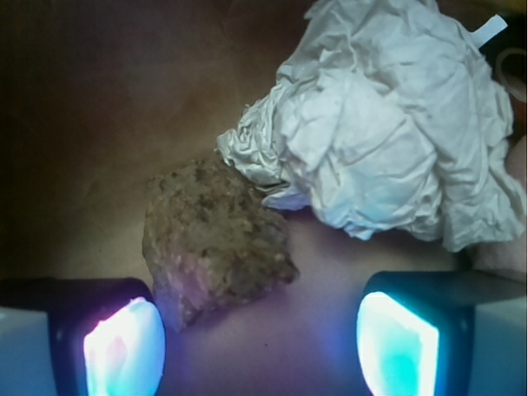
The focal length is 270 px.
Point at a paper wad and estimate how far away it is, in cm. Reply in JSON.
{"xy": [388, 132], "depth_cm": 4.0}
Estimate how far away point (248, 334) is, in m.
0.07
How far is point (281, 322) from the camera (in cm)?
6.7
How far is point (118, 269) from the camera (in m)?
0.07
